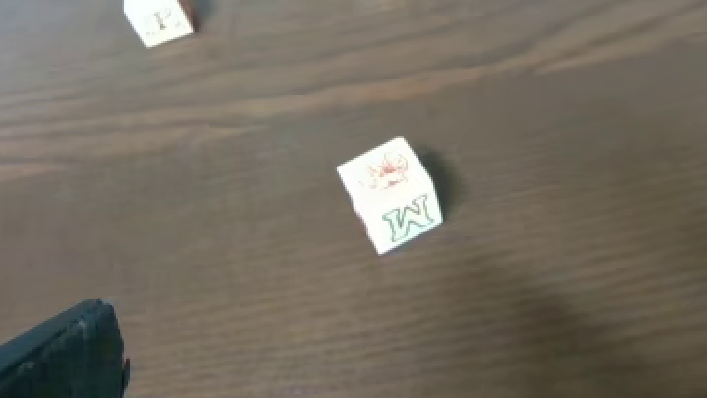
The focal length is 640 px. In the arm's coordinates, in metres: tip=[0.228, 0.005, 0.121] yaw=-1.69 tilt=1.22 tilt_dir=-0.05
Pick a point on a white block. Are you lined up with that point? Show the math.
White block: pixel (386, 180)
Going straight down, the gripper lands: below the picture
Offset right in the picture ≈ -0.035 m
Offset up in the picture ≈ 0.120 m
Picture right, in the arm's axes = (cos(yaw), sin(yaw)) = (cos(-1.69), sin(-1.69)) = (-0.119, -0.993)
Picture up, in the arm's axes = (-sin(yaw), cos(yaw)) = (0.993, -0.119)
Move = offset right × picture right + offset up × picture up = -0.035 × (-0.119, -0.993) + 0.120 × (0.993, -0.119) = (0.123, 0.020) m
Goal = tip + move = (0.228, 0.005) + (0.123, 0.020) = (0.351, 0.025) m
Distance to move = √(0.123² + 0.020²) = 0.125 m
Lined up (within 0.02 m)? 0.125 ≥ 0.02, so no
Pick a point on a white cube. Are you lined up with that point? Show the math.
White cube: pixel (156, 10)
Going straight down, the gripper lands: below the picture
Offset right in the picture ≈ -0.181 m
Offset up in the picture ≈ 0.266 m
Picture right, in the arm's axes = (cos(yaw), sin(yaw)) = (cos(-1.69), sin(-1.69)) = (-0.119, -0.993)
Picture up, in the arm's axes = (-sin(yaw), cos(yaw)) = (0.993, -0.119)
Move = offset right × picture right + offset up × picture up = -0.181 × (-0.119, -0.993) + 0.266 × (0.993, -0.119) = (0.286, 0.148) m
Goal = tip + move = (0.228, 0.005) + (0.286, 0.148) = (0.514, 0.153) m
Distance to move = √(0.286² + 0.148²) = 0.322 m
Lined up (within 0.02 m)? 0.322 ≥ 0.02, so no
